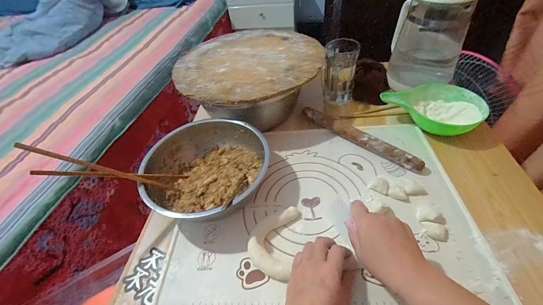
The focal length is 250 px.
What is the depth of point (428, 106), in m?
0.533
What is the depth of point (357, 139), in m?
0.524
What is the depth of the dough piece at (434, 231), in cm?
39.2
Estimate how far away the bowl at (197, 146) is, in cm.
48.4
